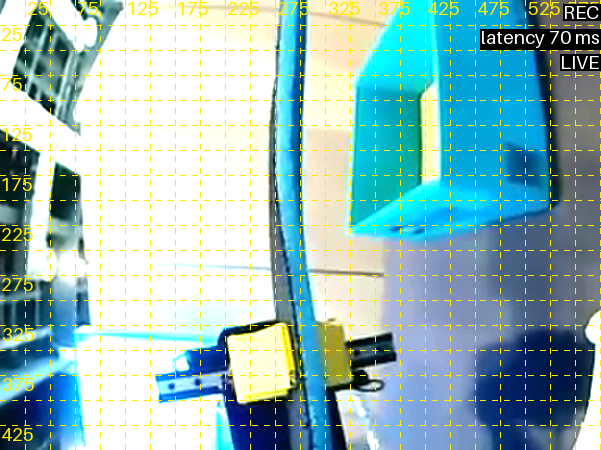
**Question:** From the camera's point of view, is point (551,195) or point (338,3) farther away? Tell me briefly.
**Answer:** Point (338,3) is further.

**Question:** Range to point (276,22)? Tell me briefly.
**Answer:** Depth: 6.5 ft.

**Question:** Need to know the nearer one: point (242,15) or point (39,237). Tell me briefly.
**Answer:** The nearer one is point (242,15).

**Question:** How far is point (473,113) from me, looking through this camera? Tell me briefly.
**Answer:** The depth is 1.3 ft.

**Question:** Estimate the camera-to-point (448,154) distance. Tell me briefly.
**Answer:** Around 1.3 ft.

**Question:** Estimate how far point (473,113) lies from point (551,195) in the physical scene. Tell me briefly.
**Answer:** It's about 0.4 ft.

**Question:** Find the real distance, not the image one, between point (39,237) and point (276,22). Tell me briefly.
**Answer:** Best guess: 18.3 ft.

